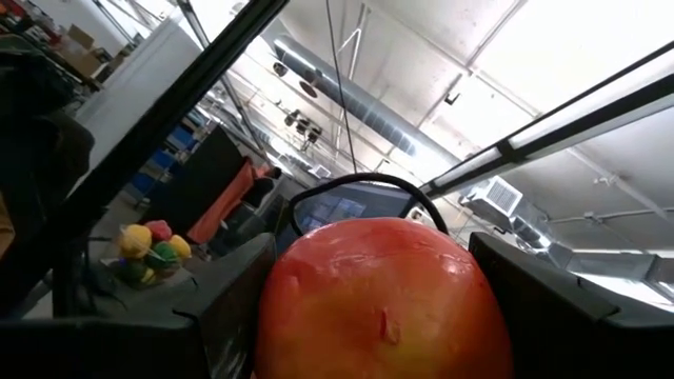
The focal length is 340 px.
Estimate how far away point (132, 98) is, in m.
3.016
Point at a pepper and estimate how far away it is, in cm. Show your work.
Position in the image: (379, 300)
Edge pixels: (261, 298), (494, 298)
Apparent span = 494 − 261 = 233 px
True span ≈ 5.8 cm
Depth = focal length × true span / apparent span = 340 × 5.8 / 233 = 8.5 cm
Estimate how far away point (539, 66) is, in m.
2.232
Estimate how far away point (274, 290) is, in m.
0.086
